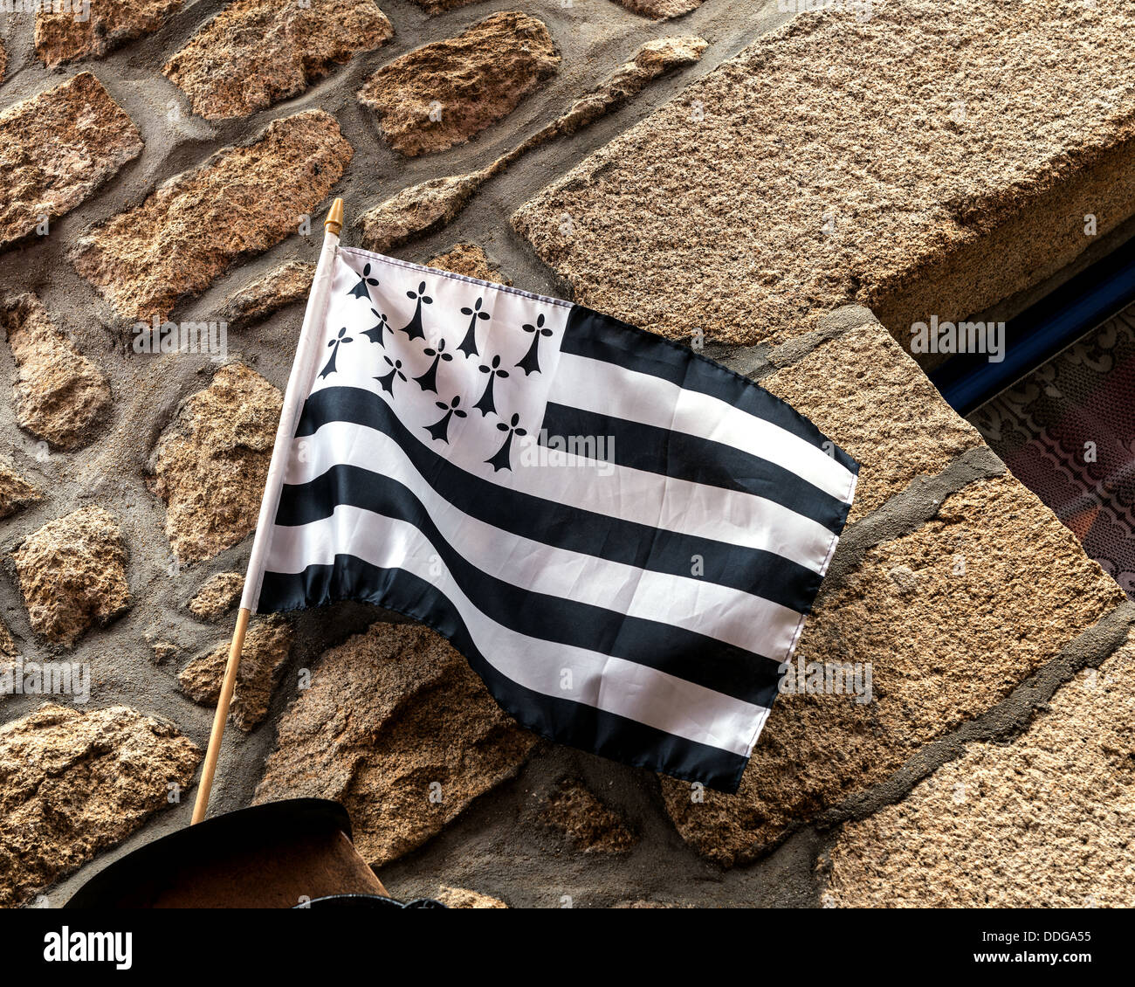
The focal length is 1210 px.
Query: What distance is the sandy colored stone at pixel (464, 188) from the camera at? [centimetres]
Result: 103.9 cm
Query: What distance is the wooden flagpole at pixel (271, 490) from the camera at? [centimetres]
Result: 87.4 cm
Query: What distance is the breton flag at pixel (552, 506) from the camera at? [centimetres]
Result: 85.8 cm
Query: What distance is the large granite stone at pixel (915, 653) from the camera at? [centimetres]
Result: 87.4 cm
